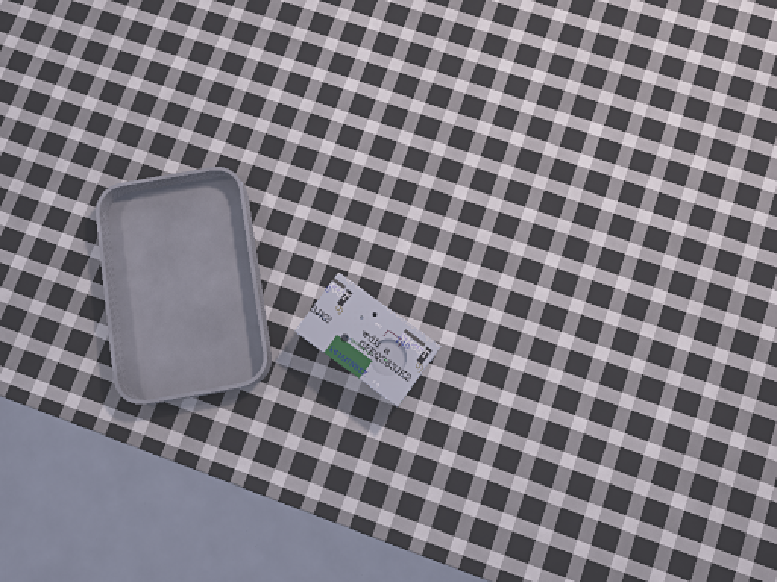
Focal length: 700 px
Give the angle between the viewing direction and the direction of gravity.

approx. 9°

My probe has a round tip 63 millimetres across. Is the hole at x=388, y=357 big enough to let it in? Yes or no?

no

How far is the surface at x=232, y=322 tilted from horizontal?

approx. 0°

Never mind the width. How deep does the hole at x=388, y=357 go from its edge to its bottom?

approx. 5 millimetres

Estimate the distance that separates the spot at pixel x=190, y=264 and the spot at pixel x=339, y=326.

approx. 192 millimetres

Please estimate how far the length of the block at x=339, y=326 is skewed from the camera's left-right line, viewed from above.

approx. 36°

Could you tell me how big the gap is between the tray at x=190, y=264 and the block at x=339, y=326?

approx. 35 millimetres

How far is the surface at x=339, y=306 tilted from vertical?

approx. 90°

